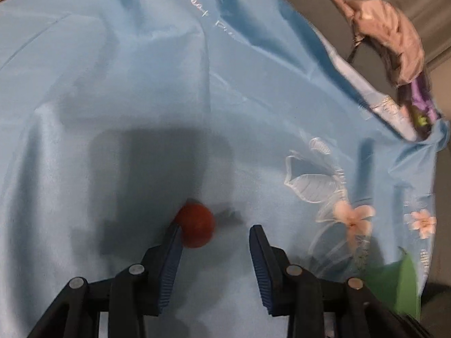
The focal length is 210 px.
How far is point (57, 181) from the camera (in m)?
0.093
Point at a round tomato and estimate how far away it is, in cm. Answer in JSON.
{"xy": [195, 229], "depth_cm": 12.6}
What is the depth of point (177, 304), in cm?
11.9
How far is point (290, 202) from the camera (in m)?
0.176
